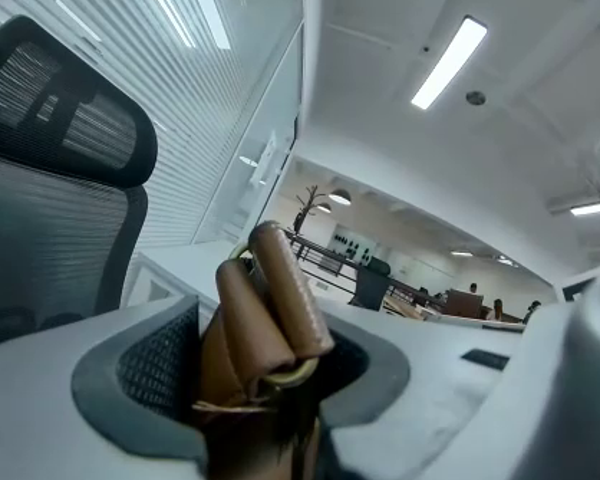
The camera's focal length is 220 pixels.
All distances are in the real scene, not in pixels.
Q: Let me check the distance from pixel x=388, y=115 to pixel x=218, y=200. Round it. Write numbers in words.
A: Three hundred twenty centimetres
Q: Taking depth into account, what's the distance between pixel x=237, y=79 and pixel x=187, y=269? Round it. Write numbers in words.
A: Eighty centimetres
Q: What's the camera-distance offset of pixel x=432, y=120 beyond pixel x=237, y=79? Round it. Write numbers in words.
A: Two hundred fourteen centimetres
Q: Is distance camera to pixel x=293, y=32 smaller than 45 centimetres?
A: No
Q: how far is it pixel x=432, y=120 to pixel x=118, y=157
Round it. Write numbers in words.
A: Three hundred eighty-three centimetres
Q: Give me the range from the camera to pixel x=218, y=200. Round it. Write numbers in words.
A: One hundred fourteen centimetres
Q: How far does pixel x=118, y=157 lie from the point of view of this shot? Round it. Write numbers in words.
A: Twenty-seven centimetres
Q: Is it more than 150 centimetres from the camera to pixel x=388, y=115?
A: Yes
